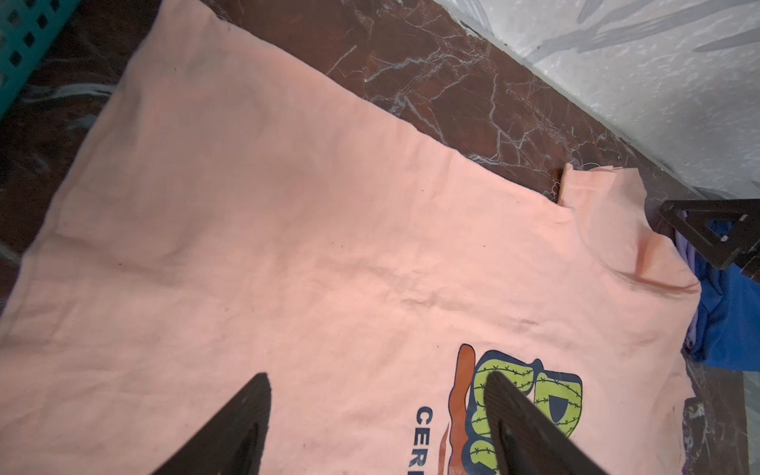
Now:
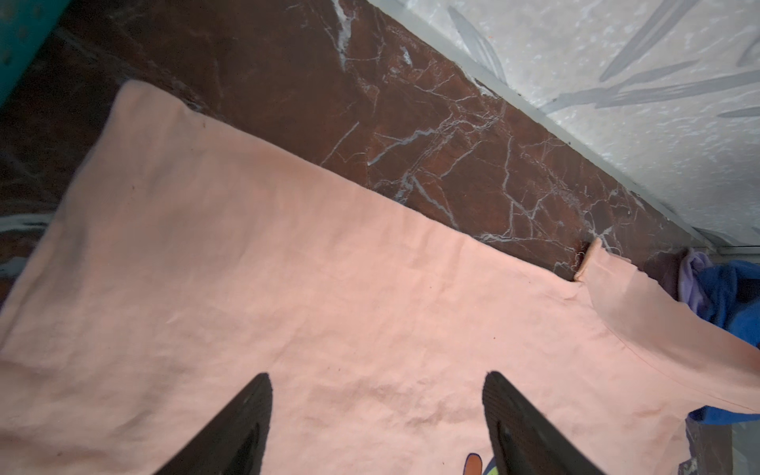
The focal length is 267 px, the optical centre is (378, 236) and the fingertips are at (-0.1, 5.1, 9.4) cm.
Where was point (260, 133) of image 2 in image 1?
[273, 42]
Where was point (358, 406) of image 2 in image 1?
[359, 278]
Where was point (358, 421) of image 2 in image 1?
[358, 292]
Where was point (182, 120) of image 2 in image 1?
[212, 24]
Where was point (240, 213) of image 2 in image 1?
[257, 103]
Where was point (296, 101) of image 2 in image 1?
[303, 23]
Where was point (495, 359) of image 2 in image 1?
[485, 264]
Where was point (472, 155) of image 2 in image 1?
[459, 85]
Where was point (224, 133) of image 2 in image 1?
[245, 38]
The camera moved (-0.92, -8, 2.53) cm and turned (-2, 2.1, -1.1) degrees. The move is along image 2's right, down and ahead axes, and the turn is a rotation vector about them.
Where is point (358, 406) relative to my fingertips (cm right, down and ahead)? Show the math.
In image 1: (359, 278)
Lens distortion: small
Corrected for the turn = (359, 278) rotated by (2, -2.1, 1.1) degrees = (349, 268)
Disparity in y = 268 − 406 = -138 px
Pixels from centre = 268 − 236 = 32 px
Depth = (focal length × move down − pixels from centre × move ahead) / disparity = (267 × (-8) − 32 × 2.53) / (-138) = (-2136 − 80.96) / (-138) = -2216.96 / (-138) = 16.1 cm
Right of the camera ≈ -1.2 cm
Down from the camera ≈ 9.6 cm
Offset = (right, down, depth) − fingertips = (-1.2, 9.6, 16.1) − (-0.1, 5.1, 9.4) = (-1.1, 4.5, 6.7) cm
Between the fingers? no
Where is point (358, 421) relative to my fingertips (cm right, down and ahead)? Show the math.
In image 1: (358, 292)
Lens distortion: small
Corrected for the turn = (358, 292) rotated by (2, -2.1, 1.1) degrees = (347, 282)
Disparity in y = 282 − 421 = -139 px
Pixels from centre = 282 − 236 = 46 px
Depth = (focal length × move down − pixels from centre × move ahead) / disparity = (267 × (-8) − 46 × 2.53) / (-139) = (-2136 − 116.38) / (-139) = -2252.38 / (-139) = 16.2 cm
Right of the camera ≈ -1.3 cm
Down from the camera ≈ 10.5 cm
Offset = (right, down, depth) − fingertips = (-1.3, 10.5, 16.2) − (-0.1, 5.1, 9.4) = (-1.2, 5.4, 6.8) cm
Between the fingers? no
